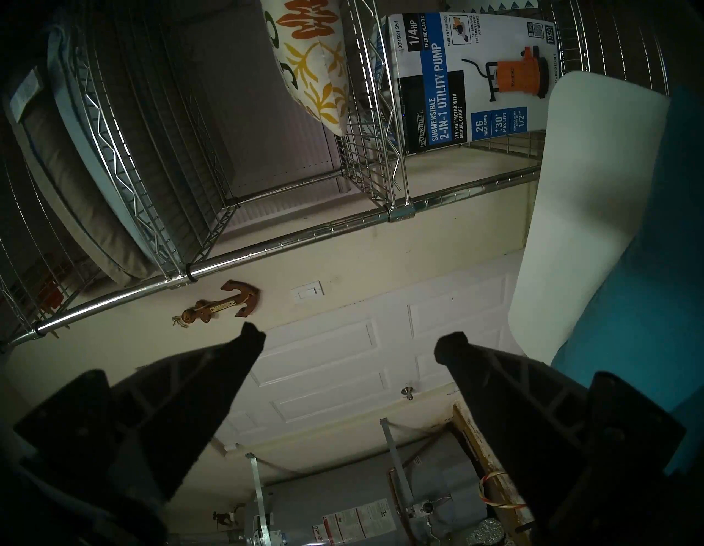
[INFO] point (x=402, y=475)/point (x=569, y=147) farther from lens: Point (x=402, y=475)
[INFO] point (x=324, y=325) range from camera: 1.166 m
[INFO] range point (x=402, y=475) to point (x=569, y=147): 1.677 m
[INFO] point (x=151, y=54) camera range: 0.433 m
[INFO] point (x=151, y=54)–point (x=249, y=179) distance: 0.456 m
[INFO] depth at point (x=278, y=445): 1.503 m
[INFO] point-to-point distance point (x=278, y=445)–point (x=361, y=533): 0.686 m
